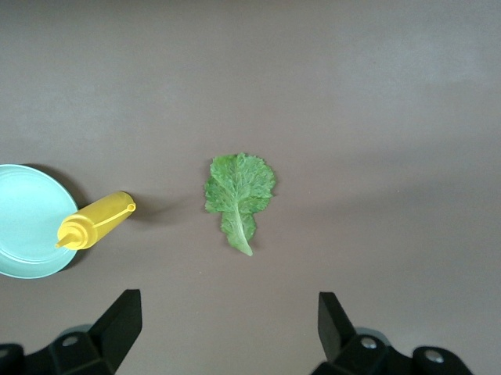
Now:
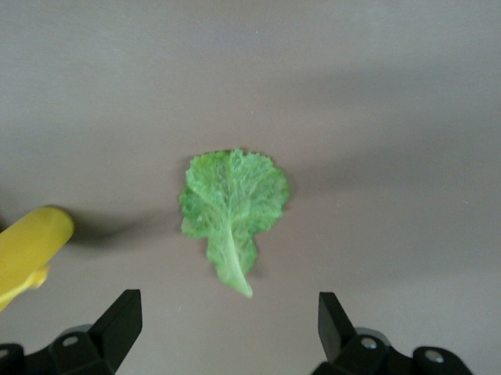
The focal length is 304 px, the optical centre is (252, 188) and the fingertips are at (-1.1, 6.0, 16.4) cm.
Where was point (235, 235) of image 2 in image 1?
[240, 211]
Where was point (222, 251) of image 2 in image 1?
[232, 223]
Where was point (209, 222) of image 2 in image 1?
[223, 202]
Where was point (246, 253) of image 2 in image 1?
[248, 225]
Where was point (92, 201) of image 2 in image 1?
[148, 189]
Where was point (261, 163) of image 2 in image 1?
[257, 162]
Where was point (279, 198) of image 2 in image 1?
[269, 185]
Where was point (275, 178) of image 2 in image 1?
[266, 172]
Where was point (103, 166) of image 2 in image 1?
[157, 164]
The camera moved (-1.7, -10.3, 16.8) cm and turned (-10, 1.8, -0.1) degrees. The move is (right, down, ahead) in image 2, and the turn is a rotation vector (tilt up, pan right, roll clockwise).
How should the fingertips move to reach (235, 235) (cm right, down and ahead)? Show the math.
Match in image 1: (240, 211)
Lens distortion: small
With the camera's turn undone = (240, 211) rotated by (10, -1.8, 0.1) degrees = (230, 158)
Parallax in y = 158 - 235 = -77 px
Pixels from centre = 158 - 188 = -30 px
Depth = (focal length * move down - pixels from centre * move ahead) / parallax = (304 * (-10.3) - (-30) * 16.8) / (-77) = (-3131.2 - (-504)) / (-77) = -2627.2 / (-77) = 34.1 cm
Right of the camera = (x - centre x) * depth / focal length = (235 - 252) * 34.1 / 304 = -1.9 cm
Down from the camera = (y - centre y) * depth / focal length = (235 - 188) * 34.1 / 304 = 5.3 cm
From the fingertips = (right, down, depth) - fingertips = (-1.9, 5.3, 34.1) - (-1.1, 6.0, 16.4) = (-0.8, -0.7, 17.7) cm
Would the fingertips close on that exact spot? no
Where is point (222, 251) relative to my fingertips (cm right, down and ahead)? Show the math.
Match in image 1: (232, 223)
Lens distortion: small
With the camera's turn undone = (232, 223) rotated by (10, -1.8, 0.1) degrees = (222, 170)
Parallax in y = 170 - 251 = -81 px
Pixels from centre = 170 - 188 = -18 px
Depth = (focal length * move down - pixels from centre * move ahead) / parallax = (304 * (-10.3) - (-18) * 16.8) / (-81) = (-3131.2 - (-302.4)) / (-81) = -2828.8 / (-81) = 34.9 cm
Right of the camera = (x - centre x) * depth / focal length = (222 - 252) * 34.9 / 304 = -3.4 cm
Down from the camera = (y - centre y) * depth / focal length = (251 - 188) * 34.9 / 304 = 7.2 cm
From the fingertips = (right, down, depth) - fingertips = (-3.4, 7.2, 34.9) - (-1.1, 6.0, 16.4) = (-2.3, 1.2, 18.5) cm
Would the fingertips close on that exact spot? no
